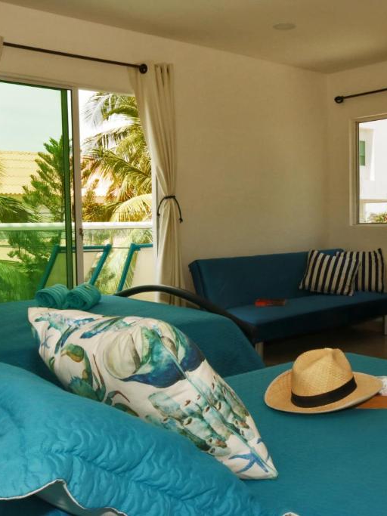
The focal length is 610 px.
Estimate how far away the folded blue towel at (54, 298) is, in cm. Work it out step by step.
Edge pixels: (34, 296), (67, 296)
Real size ≈ 16.3 cm
Size in the image = 67 - 34 = 33 px
Depth = focal length * real size / size in the image = 610 * 16.3 / 33 = 301.3 cm
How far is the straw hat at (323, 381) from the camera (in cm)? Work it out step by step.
Edge pixels: (264, 396), (381, 379)
Real size ≈ 33.4 cm
Size in the image = sqrt((381 - 264)^2 + (396 - 379)^2) = 118 px
Depth = focal length * real size / size in the image = 610 * 33.4 / 118 = 172.7 cm
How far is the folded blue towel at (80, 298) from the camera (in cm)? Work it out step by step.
Edge pixels: (66, 297), (101, 296)
Real size ≈ 18.1 cm
Size in the image = sqrt((101 - 66)^2 + (297 - 296)^2) = 35 px
Depth = focal length * real size / size in the image = 610 * 18.1 / 35 = 315.5 cm
